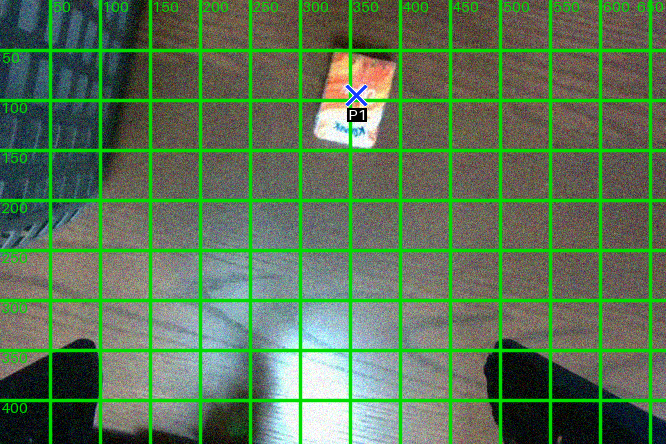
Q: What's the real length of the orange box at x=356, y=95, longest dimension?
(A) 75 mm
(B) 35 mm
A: (A) 75 mm
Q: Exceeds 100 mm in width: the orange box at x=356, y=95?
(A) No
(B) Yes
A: (A) No
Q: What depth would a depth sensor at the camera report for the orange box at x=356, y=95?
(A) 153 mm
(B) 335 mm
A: (B) 335 mm
